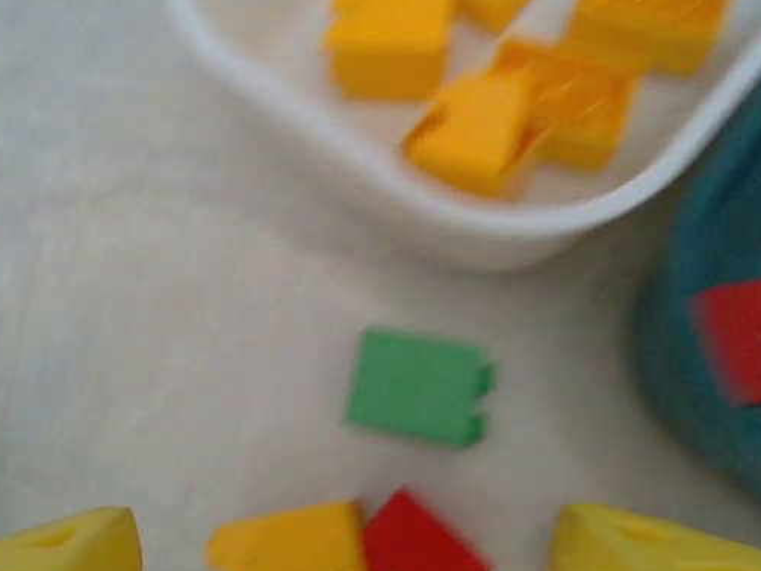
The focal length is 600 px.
<question>How much more forward travel do the fingers need to be level with the red brick at (421, 553) in centimetres? Just the number.</question>
<answer>4.4</answer>
<question>Operator check: the yellow brick at (289, 568) left or right of TCP?</question>
<answer>left</answer>
<question>how far to the green brick at (418, 386) from the fingertips
Give it in centimetres. Just the number.</question>
<answer>9.4</answer>
<question>Should you shift left or right to be lined up with the red brick at (421, 553)?</question>
<answer>right</answer>
<question>Along the gripper's pointing direction, how far is the fingertip plane from the yellow brick at (289, 568) in centimetres? Just the number.</question>
<answer>4.4</answer>
